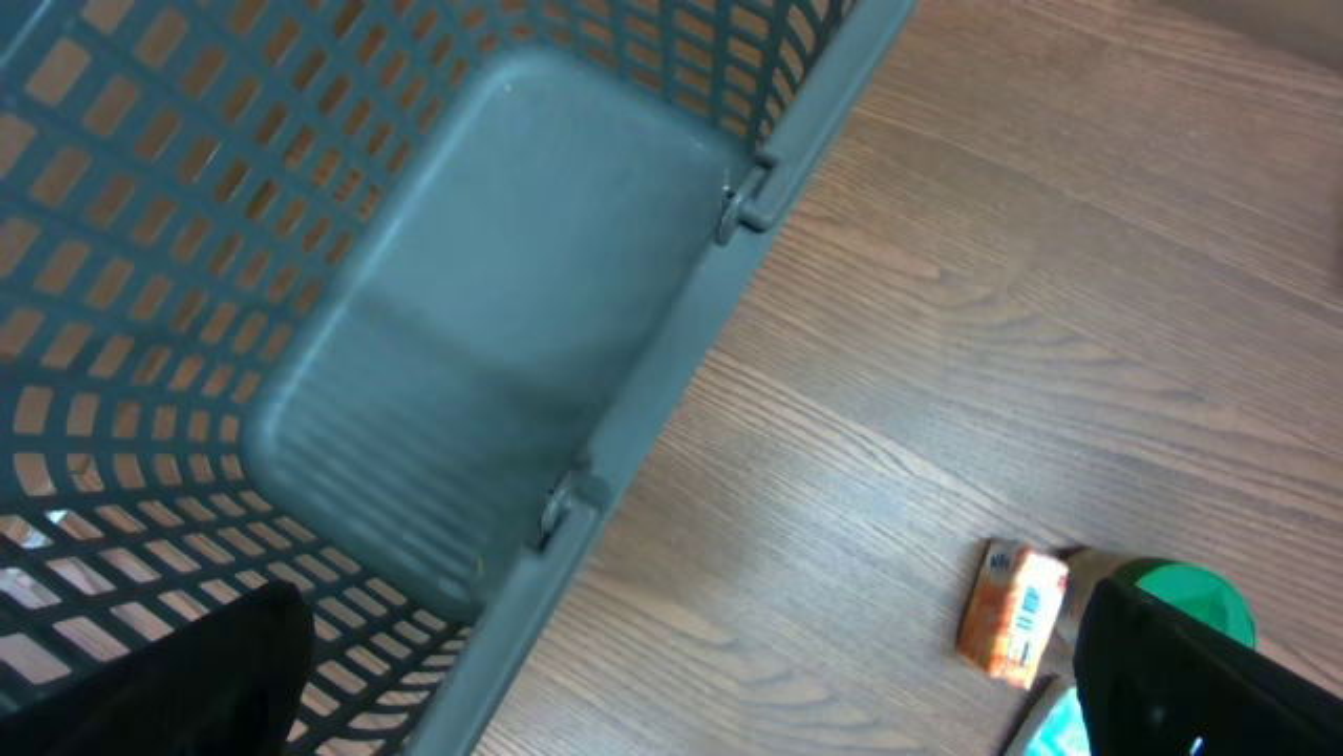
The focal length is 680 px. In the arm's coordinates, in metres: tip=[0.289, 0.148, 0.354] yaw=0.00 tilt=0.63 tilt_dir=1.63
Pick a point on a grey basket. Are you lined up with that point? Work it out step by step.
Grey basket: pixel (389, 221)
Spot straight below the gripper: (697, 527)
Offset right in the image ≈ -0.210 m
Offset up in the image ≈ 0.203 m
Image right, in the arm's axes = (cos(yaw), sin(yaw)) = (cos(0.00), sin(0.00)) = (1.000, 0.000)
Image up, in the arm's axes = (-sin(yaw), cos(yaw)) = (0.000, 1.000)
Move = offset right * image right + offset up * image up = -0.210 * (1.000, 0.000) + 0.203 * (0.000, 1.000) = (-0.210, 0.203) m
Goal = tip + move = (0.289, 0.148) + (-0.210, 0.203) = (0.079, 0.351) m
Distance to move = sqrt((-0.210)^2 + 0.203^2) = 0.292 m
Lined up (within 0.02 m)? 0.292 >= 0.02, so no
